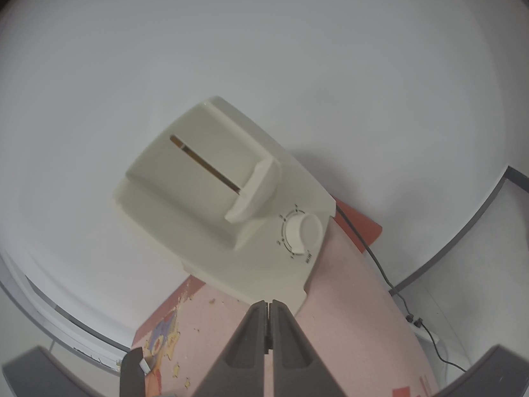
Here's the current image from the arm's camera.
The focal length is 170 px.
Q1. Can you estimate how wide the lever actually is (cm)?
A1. 1.9 cm

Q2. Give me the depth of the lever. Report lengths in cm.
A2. 10.4 cm

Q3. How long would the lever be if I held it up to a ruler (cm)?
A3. 5.0 cm

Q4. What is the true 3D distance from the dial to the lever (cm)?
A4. 4.7 cm

